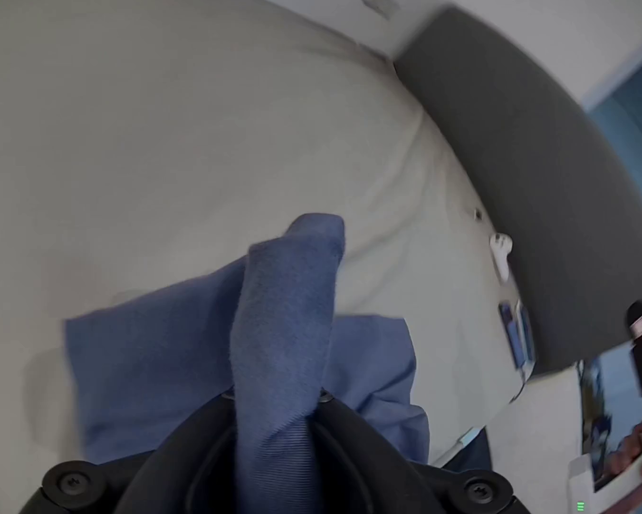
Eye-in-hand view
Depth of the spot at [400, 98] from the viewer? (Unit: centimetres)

80.4 centimetres

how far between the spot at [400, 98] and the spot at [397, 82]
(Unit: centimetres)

24.5 centimetres

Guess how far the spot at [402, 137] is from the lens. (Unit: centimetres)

58.5 centimetres

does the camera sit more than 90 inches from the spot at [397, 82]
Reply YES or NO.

NO

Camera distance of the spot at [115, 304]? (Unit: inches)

6.1 inches

